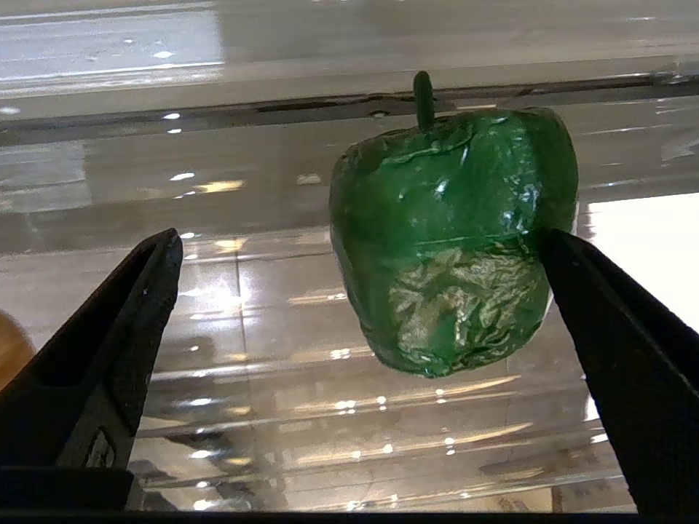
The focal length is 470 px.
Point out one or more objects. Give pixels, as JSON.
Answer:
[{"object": "green bell pepper", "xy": [451, 244]}]

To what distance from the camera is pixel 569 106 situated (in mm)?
258

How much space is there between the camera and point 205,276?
0.239 m

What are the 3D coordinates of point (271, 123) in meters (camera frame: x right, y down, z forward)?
(-0.039, -0.070, 0.236)

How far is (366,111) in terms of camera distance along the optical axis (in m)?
0.237

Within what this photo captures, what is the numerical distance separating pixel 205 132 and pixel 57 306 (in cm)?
12.3

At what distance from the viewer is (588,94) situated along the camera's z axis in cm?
25.8

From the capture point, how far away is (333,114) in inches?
9.30

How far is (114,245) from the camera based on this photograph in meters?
0.248

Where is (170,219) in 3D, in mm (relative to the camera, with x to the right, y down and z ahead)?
(-96, -23, 247)

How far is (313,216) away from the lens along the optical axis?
0.245m

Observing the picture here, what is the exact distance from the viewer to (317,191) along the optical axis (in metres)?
0.241
